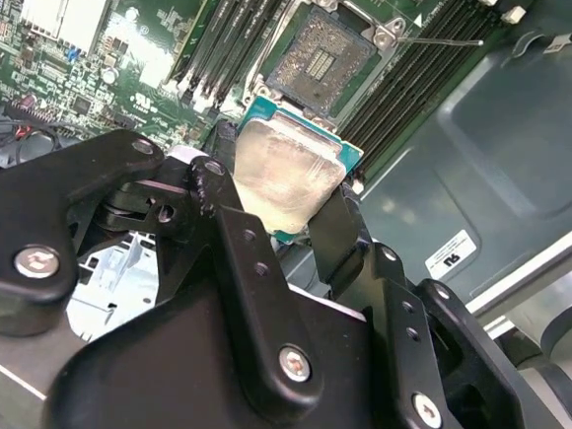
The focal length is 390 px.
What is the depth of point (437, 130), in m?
0.273
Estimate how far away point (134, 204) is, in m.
0.101
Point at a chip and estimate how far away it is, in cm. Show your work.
Pixel: (327, 54)
Endpoints: (296, 102), (346, 26)
Size in the image = sqrt((346 - 296)**2 + (102 - 26)**2) = 91 px
Actual size ~ 5.8 cm
Distance = focal length * actual size / size in the image = 390 * 5.8 / 91 = 24.9 cm
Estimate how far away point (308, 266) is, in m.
0.349
